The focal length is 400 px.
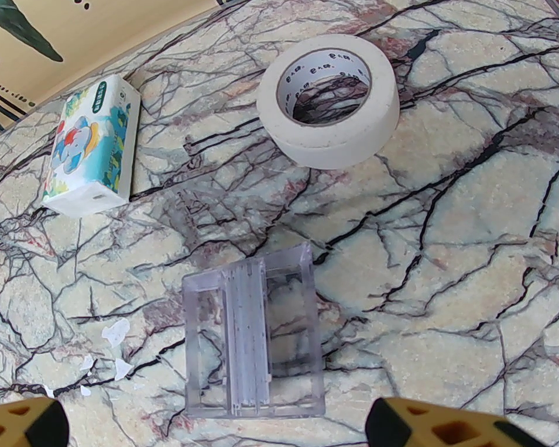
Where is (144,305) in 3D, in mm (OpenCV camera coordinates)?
(-119, 75, 333)

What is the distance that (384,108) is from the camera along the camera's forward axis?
10.73 inches

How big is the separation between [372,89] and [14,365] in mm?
481

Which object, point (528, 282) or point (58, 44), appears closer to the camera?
point (528, 282)

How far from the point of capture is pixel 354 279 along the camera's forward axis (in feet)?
0.912

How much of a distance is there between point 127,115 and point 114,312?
209mm

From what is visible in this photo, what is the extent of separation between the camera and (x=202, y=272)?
0.305 metres

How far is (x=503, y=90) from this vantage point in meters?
0.277

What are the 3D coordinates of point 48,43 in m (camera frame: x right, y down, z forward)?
(-0.328, -0.262, 0.452)

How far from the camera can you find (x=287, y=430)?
0.255 meters

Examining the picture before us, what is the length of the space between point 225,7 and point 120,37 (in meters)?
0.162

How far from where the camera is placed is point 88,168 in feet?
1.100

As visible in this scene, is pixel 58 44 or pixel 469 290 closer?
pixel 469 290

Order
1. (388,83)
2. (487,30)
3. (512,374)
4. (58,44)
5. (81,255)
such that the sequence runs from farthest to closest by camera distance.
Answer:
1. (58,44)
2. (81,255)
3. (487,30)
4. (388,83)
5. (512,374)

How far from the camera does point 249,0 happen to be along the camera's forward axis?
16.65 inches

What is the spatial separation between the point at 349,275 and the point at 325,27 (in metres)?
0.251

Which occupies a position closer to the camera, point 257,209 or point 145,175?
point 257,209

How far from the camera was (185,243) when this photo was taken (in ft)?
1.113

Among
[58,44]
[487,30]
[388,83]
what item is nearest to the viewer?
[388,83]

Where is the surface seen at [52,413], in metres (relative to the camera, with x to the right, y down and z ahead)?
(-0.054, 0.049, 0.076)

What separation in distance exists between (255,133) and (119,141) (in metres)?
0.141

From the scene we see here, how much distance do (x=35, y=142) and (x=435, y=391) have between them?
59.0 cm

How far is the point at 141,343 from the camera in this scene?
1.051ft
